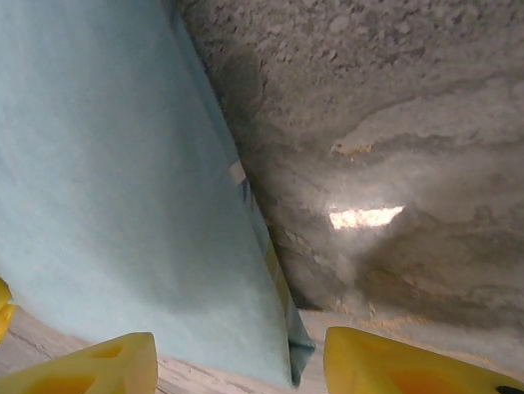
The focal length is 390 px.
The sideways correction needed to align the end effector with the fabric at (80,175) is 2 inches to the left.
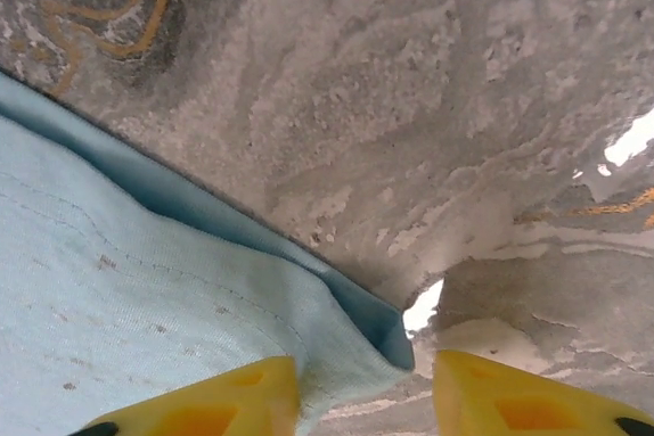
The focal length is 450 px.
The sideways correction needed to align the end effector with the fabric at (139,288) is 2 inches to the left.
